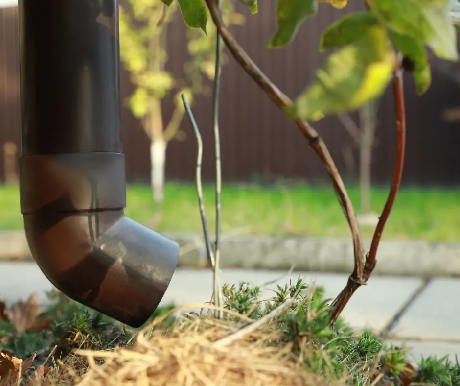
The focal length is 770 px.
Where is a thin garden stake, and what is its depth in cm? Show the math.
Location: (202, 213)
Edges: (183, 94), (220, 317)
Size in the image = √((220 − 183)² + (317 − 94)²) = 226 px
Physical size ≈ 22.2 cm
Depth = focal length × physical size ÷ size in the image = 770 × 22.2 ÷ 226 = 75.6 cm
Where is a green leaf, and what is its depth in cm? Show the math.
Location: (348, 78)
Edges: (296, 117), (390, 44)
Size in the image = √((390 − 296)² + (117 − 44)²) = 119 px
Physical size ≈ 8.1 cm
Depth = focal length × physical size ÷ size in the image = 770 × 8.1 ÷ 119 = 52.4 cm
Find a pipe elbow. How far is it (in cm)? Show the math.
Location: (93, 235)
Edges: (34, 156), (150, 314)
Size in the image = √((150 − 34)² + (314 − 156)²) = 196 px
Physical size ≈ 20.1 cm
Depth = focal length × physical size ÷ size in the image = 770 × 20.1 ÷ 196 = 79.0 cm
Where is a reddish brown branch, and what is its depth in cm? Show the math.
Location: (389, 201)
Edges: (333, 322), (399, 67)
Size in the image = √((399 − 333)² + (322 − 67)²) = 263 px
Physical size ≈ 23.7 cm
Depth = focal length × physical size ÷ size in the image = 770 × 23.7 ÷ 263 = 69.4 cm
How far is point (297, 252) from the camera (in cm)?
200.9
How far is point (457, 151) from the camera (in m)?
3.677
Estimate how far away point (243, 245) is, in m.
2.071
